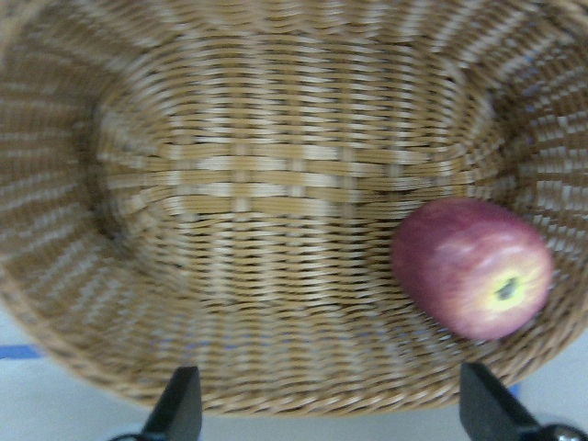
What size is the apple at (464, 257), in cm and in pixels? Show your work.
True span ≈ 8.6 cm
Opposite edges: (410, 214), (534, 314)
Span in the image = √((534 − 410)² + (314 − 214)²) = 159 px
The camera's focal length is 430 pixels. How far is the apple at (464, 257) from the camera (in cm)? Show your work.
Distance from the camera = focal length × true span ÷ span in the image = 430 × 8.6 ÷ 159 = 23.3 cm
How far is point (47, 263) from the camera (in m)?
0.224
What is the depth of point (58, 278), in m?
0.226
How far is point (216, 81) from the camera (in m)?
0.248
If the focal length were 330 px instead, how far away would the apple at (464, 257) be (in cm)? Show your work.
Distance from the camera = focal length × true span ÷ span in the image = 330 × 8.6 ÷ 159 = 17.8 cm
